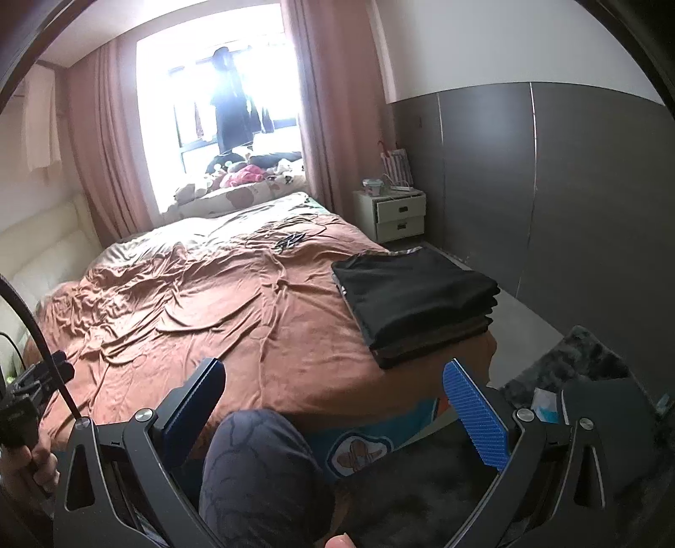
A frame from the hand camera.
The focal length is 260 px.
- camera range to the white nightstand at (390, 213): 189 cm.
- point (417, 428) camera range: 48 cm.
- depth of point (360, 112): 187 cm.
